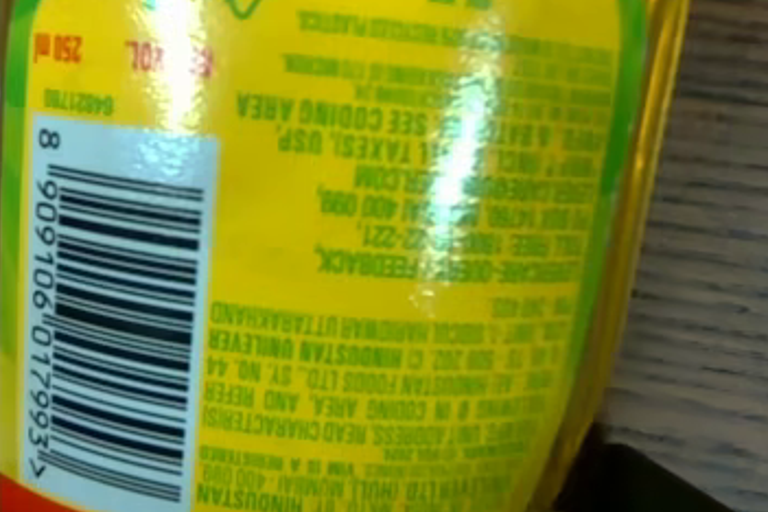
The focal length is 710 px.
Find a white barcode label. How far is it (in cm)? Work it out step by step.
Pixel: (121, 191)
Edges: (95, 511), (124, 129)
Span in pixels = √((124 - 95)² + (511 - 129)²) = 383 px
Physical span ≈ 3.4 cm
Depth = focal length · physical span / span in pixels = 710 · 3.4 / 383 = 6.3 cm
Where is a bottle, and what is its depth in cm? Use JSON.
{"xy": [320, 33], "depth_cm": 5.6}
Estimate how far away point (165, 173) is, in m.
0.06
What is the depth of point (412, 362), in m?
0.06
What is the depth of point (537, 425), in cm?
6.6
